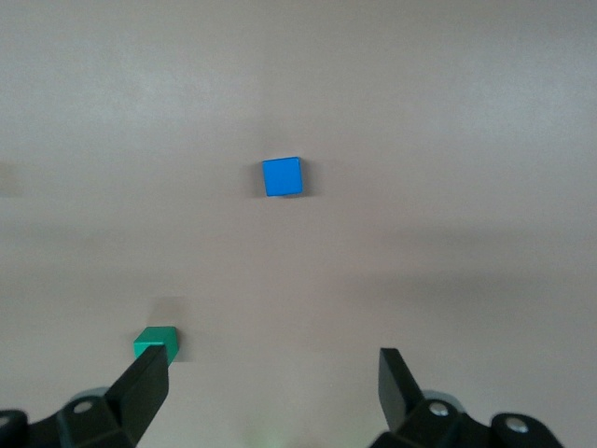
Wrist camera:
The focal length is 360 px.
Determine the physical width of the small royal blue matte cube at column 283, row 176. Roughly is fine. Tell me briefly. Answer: I'd estimate 5 centimetres.
